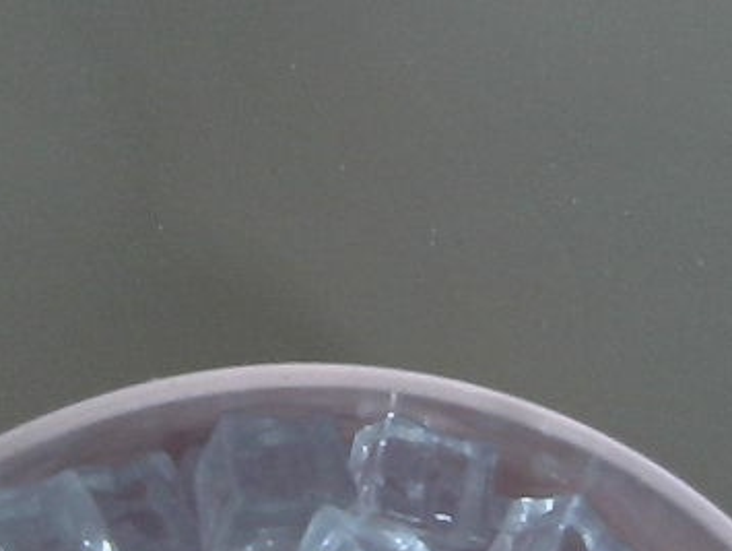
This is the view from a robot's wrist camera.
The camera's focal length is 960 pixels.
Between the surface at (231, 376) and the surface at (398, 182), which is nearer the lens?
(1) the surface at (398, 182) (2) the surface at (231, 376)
(2)

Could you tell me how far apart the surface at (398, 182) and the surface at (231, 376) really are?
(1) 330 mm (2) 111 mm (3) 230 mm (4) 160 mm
(2)

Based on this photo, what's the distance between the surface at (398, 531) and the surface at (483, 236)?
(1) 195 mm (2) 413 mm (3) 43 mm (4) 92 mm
(4)

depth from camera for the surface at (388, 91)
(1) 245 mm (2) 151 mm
(1)

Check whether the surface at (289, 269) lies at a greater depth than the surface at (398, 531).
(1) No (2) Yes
(2)

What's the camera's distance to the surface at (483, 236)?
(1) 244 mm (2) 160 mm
(1)

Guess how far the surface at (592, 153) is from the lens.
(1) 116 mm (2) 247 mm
(2)

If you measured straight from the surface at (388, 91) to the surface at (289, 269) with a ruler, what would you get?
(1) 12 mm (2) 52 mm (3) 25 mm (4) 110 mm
(2)

